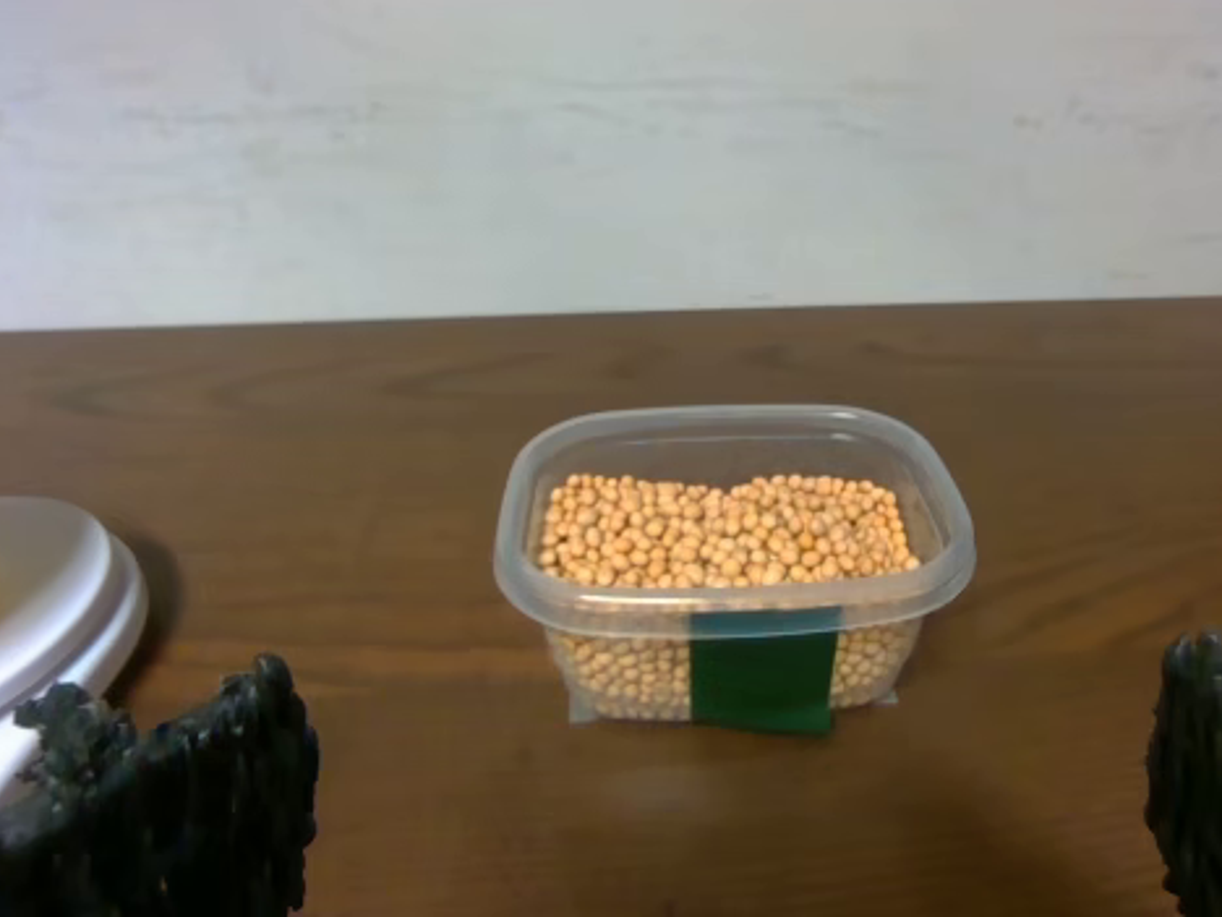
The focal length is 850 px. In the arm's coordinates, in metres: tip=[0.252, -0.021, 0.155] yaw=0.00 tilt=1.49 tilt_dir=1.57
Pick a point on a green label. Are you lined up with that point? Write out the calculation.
Green label: pixel (758, 672)
Spot straight below the gripper: below the picture
Offset right in the picture: about 0.012 m
Offset up in the picture: about 0.138 m
Picture right, in the arm's axes = (cos(yaw), sin(yaw)) = (cos(0.00), sin(0.00)) = (1.000, 0.000)
Picture up, in the arm's axes = (-sin(yaw), cos(yaw)) = (0.000, 1.000)
Move = offset right * picture right + offset up * picture up = 0.012 * (1.000, 0.000) + 0.138 * (0.000, 1.000) = (0.012, 0.138) m
Target = tip + move = (0.252, -0.021) + (0.012, 0.138) = (0.264, 0.117) m
Length of the move = sqrt(0.012^2 + 0.138^2) = 0.139 m
Lined up (within 0.02 m)? 0.139 >= 0.02, so no
